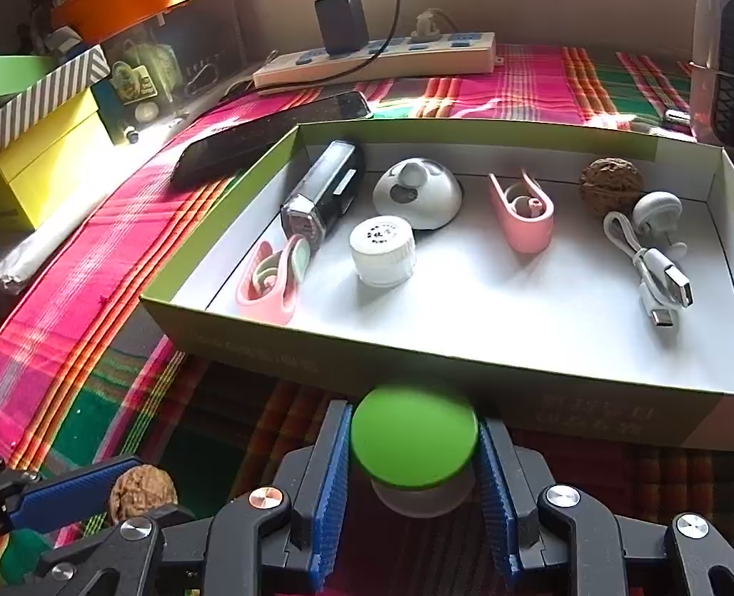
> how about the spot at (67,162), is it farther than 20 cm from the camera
yes
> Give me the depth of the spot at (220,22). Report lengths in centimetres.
50.4
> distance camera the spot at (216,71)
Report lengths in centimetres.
53.3
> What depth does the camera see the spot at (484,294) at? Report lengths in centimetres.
17.1
